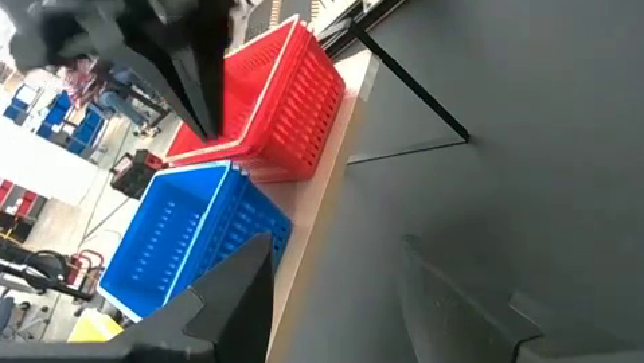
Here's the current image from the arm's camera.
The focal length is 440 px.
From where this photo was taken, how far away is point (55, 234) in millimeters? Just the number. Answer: 4400
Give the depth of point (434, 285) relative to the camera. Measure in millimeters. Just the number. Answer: 83
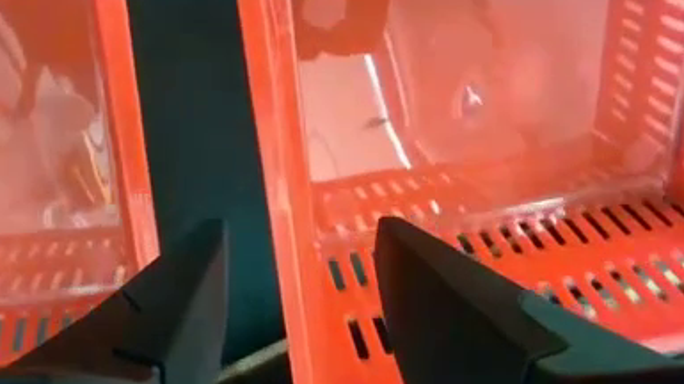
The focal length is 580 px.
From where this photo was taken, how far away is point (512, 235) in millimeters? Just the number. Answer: 201
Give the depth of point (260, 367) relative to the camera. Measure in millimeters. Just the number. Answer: 212
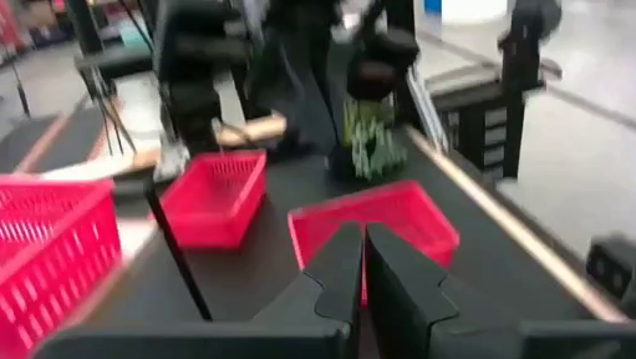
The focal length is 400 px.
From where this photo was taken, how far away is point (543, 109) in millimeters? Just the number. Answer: 2318
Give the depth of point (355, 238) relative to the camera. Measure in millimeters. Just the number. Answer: 92
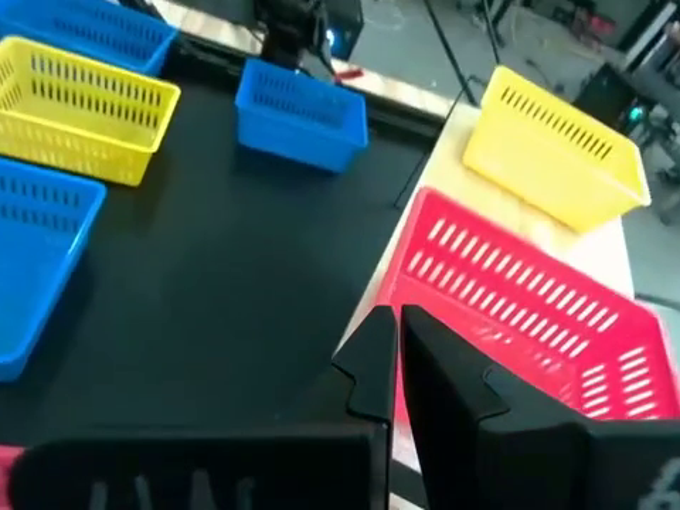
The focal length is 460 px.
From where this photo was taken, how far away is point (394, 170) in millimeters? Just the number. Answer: 628
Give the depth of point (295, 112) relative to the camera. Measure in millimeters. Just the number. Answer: 633
